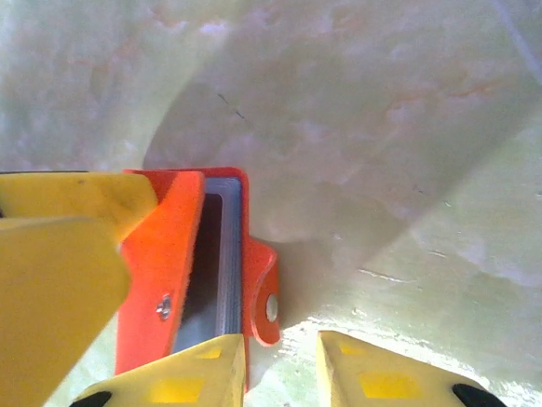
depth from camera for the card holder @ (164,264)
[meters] 0.141 m
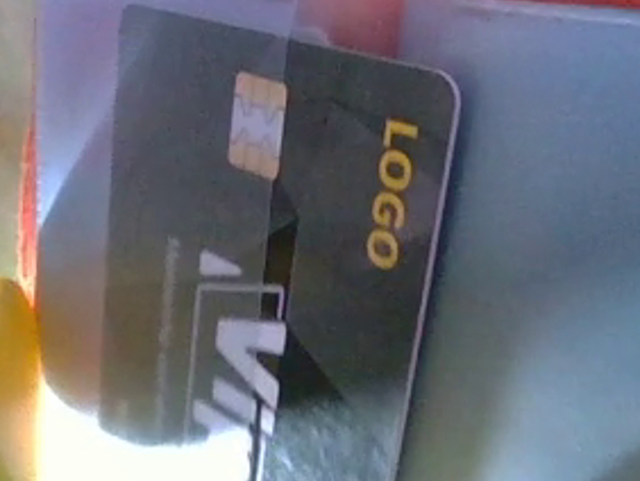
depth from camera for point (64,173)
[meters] 0.138 m
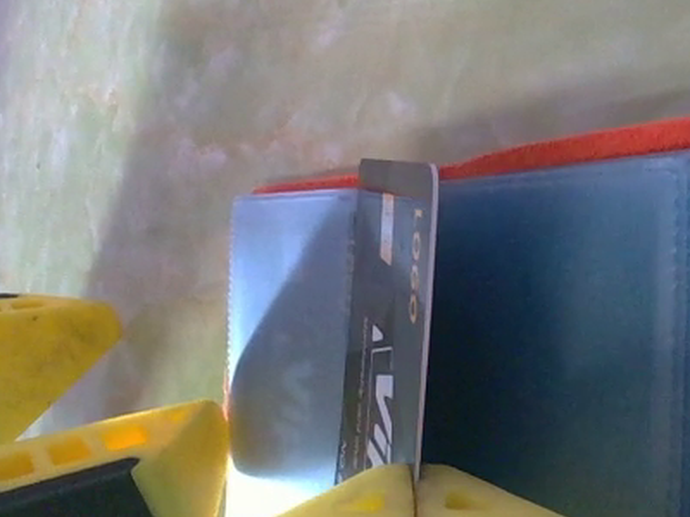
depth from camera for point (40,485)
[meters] 0.137 m
